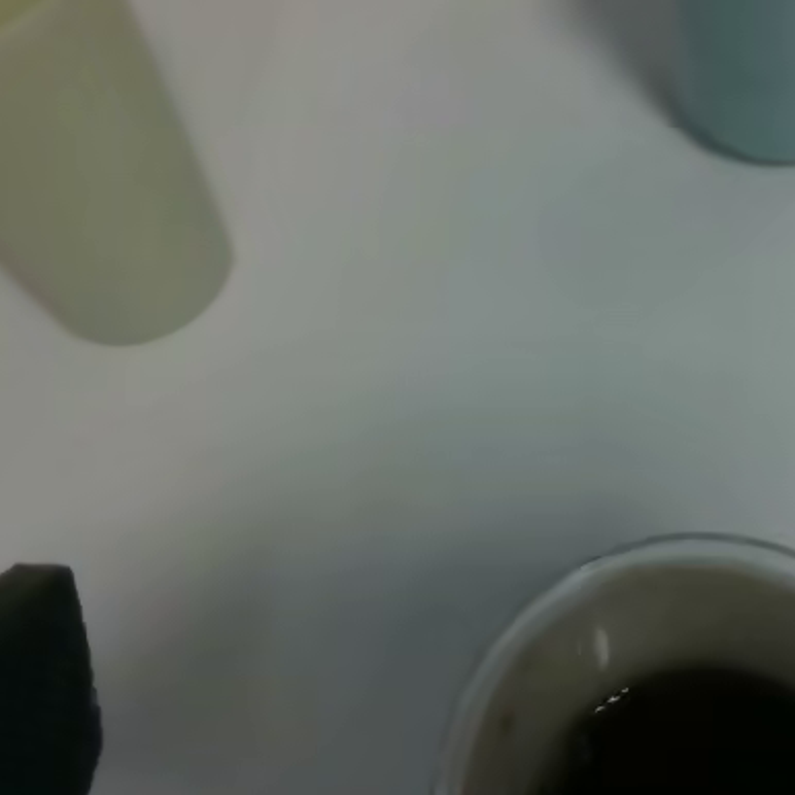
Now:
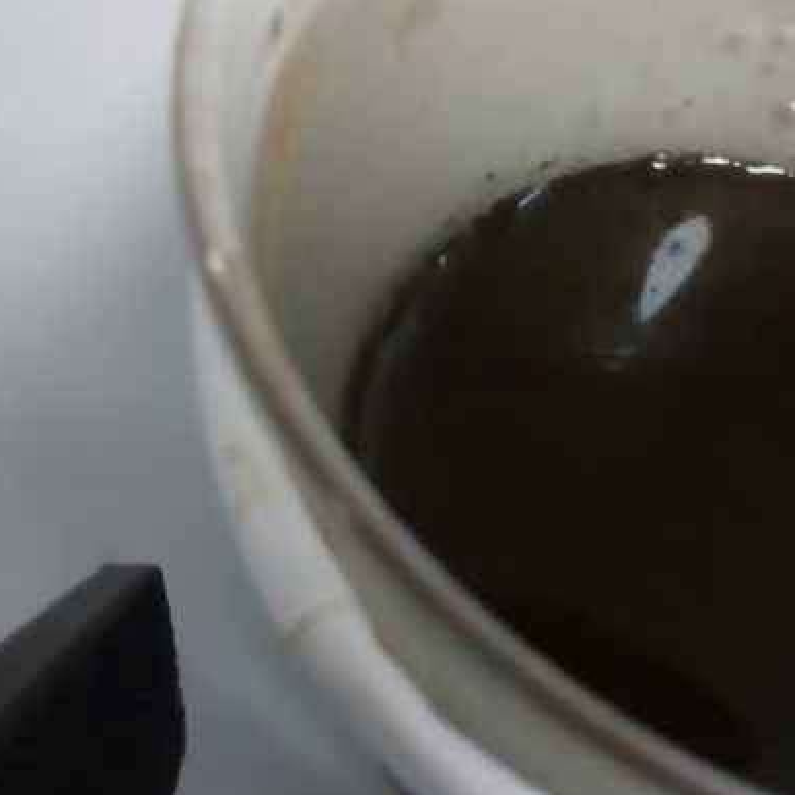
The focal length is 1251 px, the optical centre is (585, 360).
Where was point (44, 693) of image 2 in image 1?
on the gripper
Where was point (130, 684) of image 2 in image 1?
on the gripper
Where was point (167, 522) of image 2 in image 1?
out of view
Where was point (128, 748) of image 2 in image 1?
on the gripper
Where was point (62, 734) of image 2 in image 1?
on the gripper
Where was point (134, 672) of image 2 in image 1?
on the gripper
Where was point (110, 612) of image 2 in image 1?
on the gripper
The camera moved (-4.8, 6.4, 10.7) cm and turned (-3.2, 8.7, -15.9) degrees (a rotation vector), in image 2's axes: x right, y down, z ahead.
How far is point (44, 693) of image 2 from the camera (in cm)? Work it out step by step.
In image 1: it moves with the camera, so can't triangulate
Depth ≈ 9.1 cm
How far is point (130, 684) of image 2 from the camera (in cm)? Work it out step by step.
In image 1: it moves with the camera, so can't triangulate
Depth ≈ 9.6 cm
